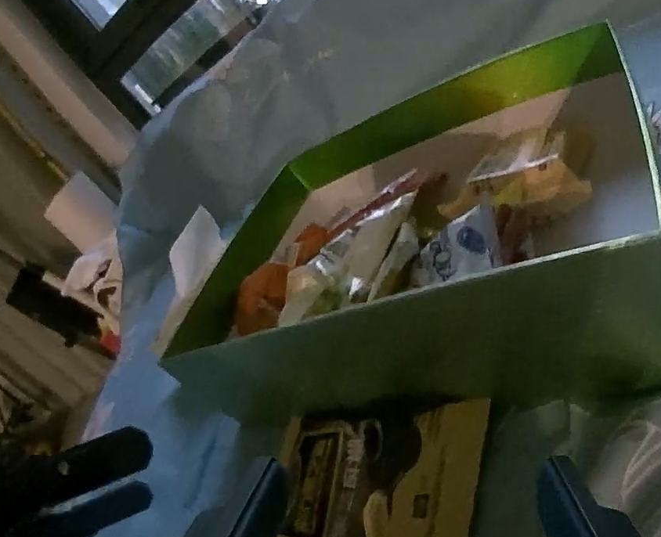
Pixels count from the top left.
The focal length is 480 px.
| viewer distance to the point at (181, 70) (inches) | 52.9 |
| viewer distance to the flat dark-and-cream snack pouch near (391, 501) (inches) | 6.7 |
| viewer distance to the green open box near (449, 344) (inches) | 6.3 |
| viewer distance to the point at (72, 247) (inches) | 56.9 |
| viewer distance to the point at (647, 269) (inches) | 4.2 |
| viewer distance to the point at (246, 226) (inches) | 13.8 |
